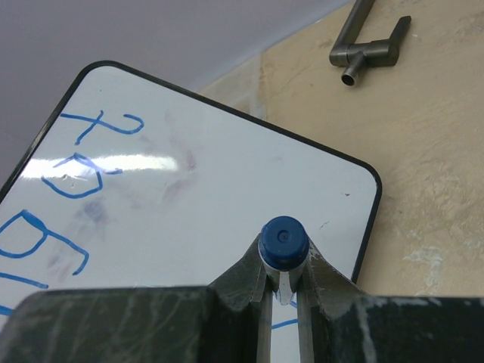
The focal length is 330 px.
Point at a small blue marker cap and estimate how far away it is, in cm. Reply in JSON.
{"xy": [283, 236], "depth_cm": 9.8}
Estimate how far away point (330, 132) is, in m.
0.41
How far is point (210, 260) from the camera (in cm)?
28.1
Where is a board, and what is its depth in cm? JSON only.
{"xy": [156, 175], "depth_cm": 30.9}
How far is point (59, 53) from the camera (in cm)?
60.5
